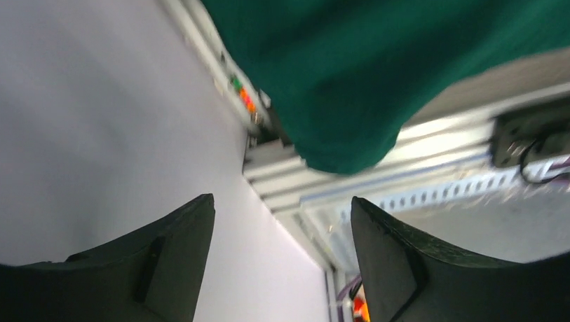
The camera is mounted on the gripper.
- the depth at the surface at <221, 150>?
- About 0.241m
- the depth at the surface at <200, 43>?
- About 0.221m
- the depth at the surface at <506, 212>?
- About 0.356m
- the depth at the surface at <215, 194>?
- About 0.218m
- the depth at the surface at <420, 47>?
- About 0.182m
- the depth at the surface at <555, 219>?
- About 0.373m
